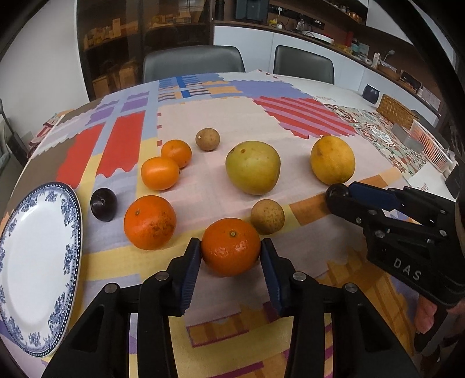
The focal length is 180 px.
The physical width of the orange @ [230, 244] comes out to 38 millimeters.
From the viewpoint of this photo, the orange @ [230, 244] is 104 millimeters away.
